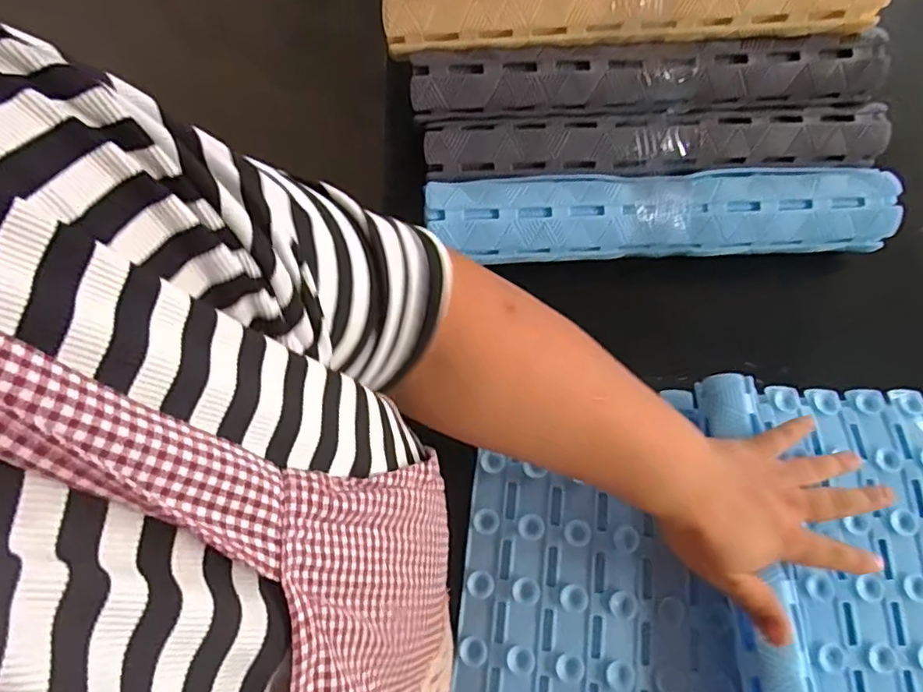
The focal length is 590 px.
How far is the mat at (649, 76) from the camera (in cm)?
50.7
